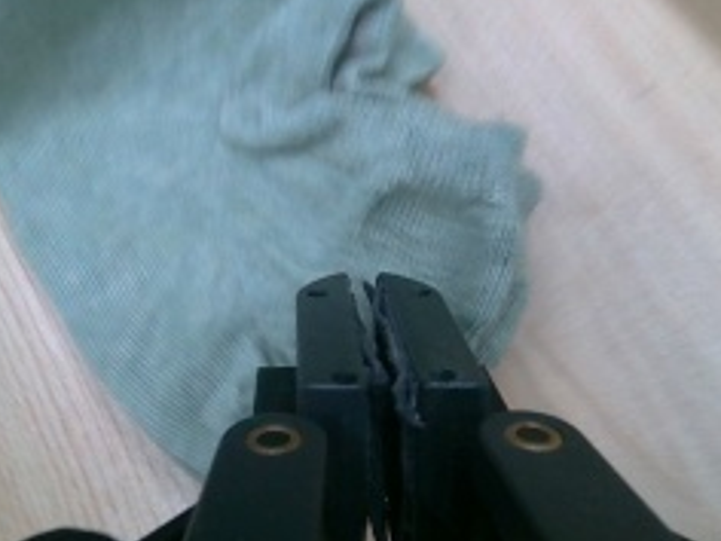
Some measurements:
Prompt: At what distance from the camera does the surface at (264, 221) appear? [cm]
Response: The depth is 10.6 centimetres.

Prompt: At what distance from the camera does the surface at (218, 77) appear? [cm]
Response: The depth is 11.4 centimetres.

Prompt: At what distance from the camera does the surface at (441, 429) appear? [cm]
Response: The depth is 6.6 centimetres.

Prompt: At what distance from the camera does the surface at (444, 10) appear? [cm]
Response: The depth is 13.2 centimetres.

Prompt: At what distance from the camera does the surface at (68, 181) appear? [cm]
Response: The depth is 11.6 centimetres.

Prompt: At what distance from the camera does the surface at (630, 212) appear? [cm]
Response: The depth is 12.0 centimetres.

